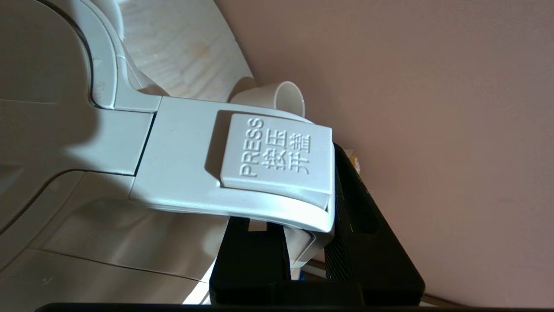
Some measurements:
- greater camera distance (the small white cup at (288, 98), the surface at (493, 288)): the surface at (493, 288)
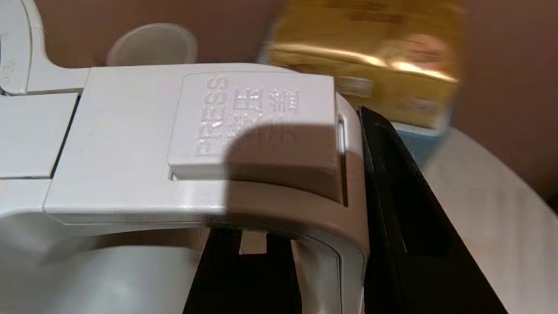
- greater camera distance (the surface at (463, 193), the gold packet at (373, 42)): the surface at (463, 193)
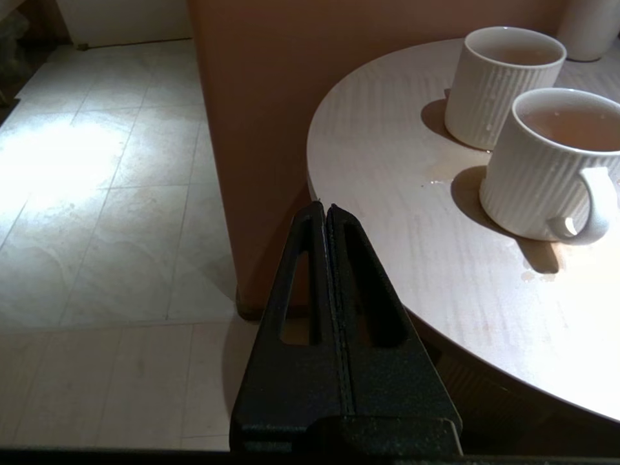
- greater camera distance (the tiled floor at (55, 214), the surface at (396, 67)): the tiled floor at (55, 214)
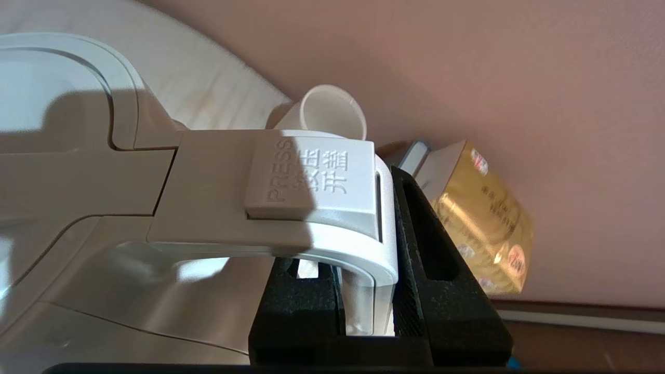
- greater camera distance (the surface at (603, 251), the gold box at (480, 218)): the surface at (603, 251)
